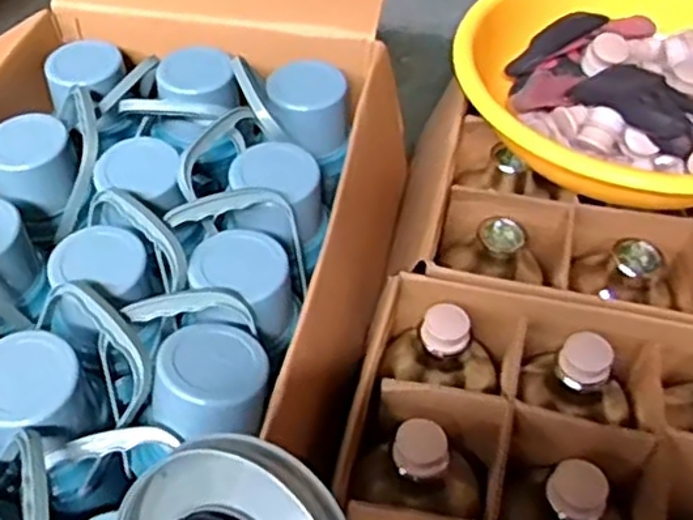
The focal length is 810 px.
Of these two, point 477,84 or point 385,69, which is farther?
point 385,69

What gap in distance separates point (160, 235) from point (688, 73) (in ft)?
1.835

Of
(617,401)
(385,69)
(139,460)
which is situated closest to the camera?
(139,460)

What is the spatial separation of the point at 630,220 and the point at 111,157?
1.692 ft

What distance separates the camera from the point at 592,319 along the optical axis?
769 mm

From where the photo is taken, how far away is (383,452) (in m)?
0.704

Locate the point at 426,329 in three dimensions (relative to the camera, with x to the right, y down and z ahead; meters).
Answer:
(0.067, 0.060, 0.719)

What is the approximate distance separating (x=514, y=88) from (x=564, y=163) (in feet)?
0.593

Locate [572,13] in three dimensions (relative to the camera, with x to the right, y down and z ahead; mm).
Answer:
(253, -281, 935)

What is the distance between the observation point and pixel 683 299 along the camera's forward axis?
0.817m

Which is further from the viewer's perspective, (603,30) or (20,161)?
(603,30)

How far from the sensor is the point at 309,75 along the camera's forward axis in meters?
0.899

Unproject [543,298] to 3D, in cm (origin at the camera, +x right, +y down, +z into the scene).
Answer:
(17.8, 3.4, 77.0)

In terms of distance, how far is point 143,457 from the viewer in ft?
2.198

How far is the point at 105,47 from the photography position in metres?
0.921

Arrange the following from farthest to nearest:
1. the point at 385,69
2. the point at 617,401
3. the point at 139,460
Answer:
the point at 385,69 > the point at 617,401 > the point at 139,460

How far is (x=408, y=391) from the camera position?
711 mm

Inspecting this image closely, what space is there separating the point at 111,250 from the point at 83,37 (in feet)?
1.168

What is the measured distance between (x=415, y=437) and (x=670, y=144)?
0.379 meters

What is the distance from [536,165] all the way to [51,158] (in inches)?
19.40

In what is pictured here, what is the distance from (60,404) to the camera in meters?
0.635

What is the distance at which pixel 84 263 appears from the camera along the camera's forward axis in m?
0.720

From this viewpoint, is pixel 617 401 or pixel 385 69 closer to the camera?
pixel 617 401
